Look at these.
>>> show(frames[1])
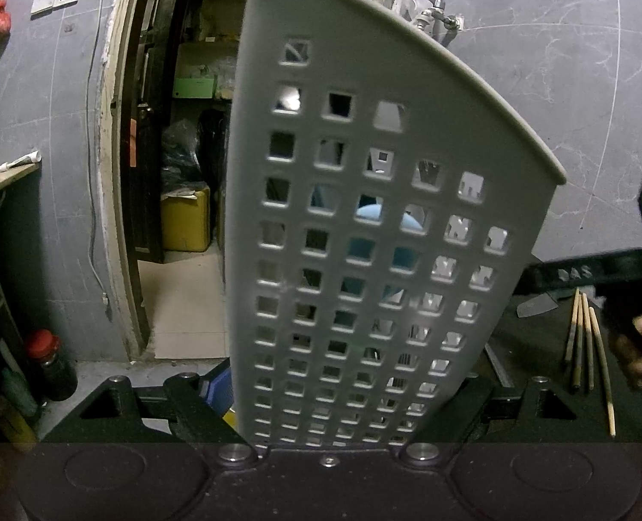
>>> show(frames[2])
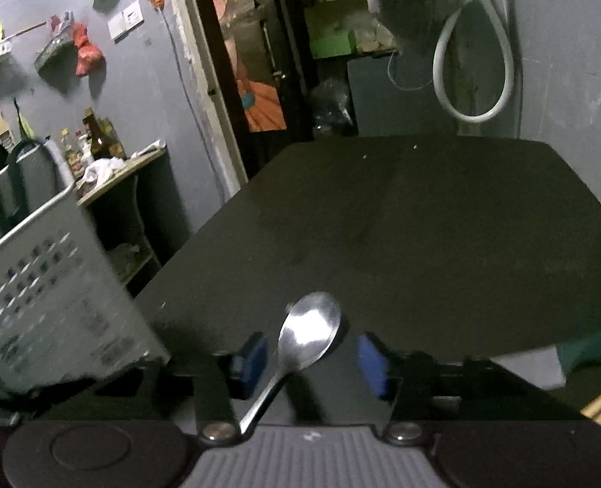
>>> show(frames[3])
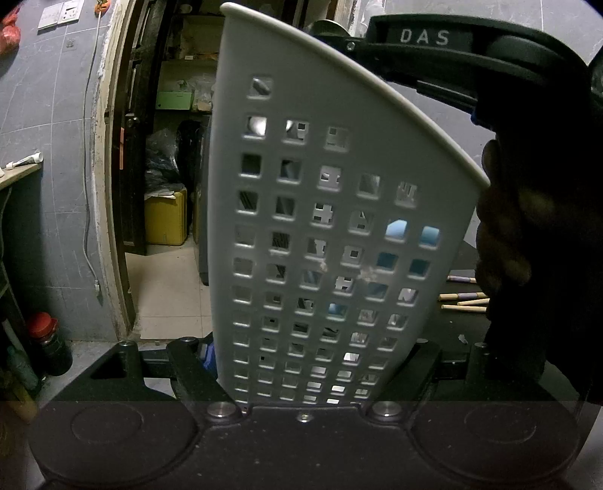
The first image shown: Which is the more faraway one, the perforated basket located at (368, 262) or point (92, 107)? Point (92, 107).
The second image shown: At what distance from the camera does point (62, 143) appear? 1.042 m.
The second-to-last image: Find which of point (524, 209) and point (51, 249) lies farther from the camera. Point (524, 209).
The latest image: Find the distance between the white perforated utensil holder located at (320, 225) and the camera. 0.076 m.
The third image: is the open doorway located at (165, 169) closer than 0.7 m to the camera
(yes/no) No.
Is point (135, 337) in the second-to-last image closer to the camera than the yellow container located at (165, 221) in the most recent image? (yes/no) Yes.
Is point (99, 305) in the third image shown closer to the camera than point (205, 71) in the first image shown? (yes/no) Yes.
